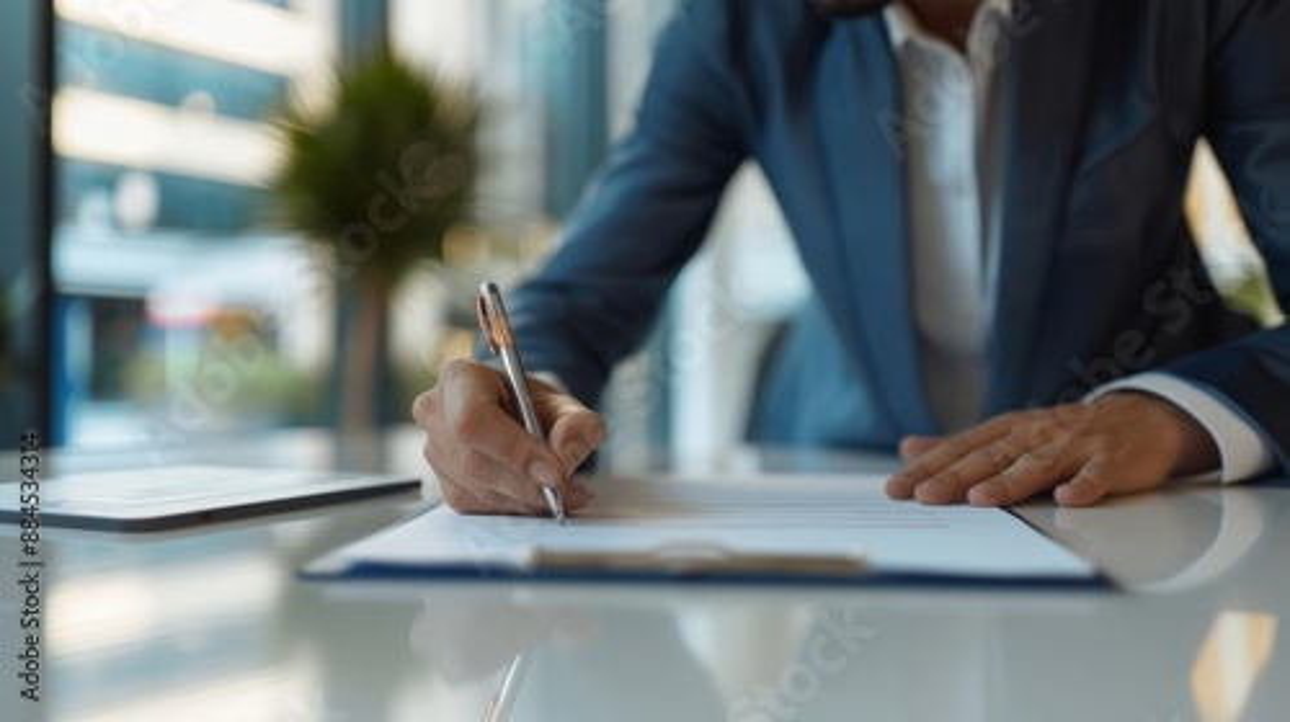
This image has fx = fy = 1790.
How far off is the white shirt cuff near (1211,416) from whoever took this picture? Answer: Approx. 68.0 cm.
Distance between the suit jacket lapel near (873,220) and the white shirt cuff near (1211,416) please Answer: Approx. 23.4 cm.
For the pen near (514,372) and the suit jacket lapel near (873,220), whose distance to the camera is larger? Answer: The suit jacket lapel.
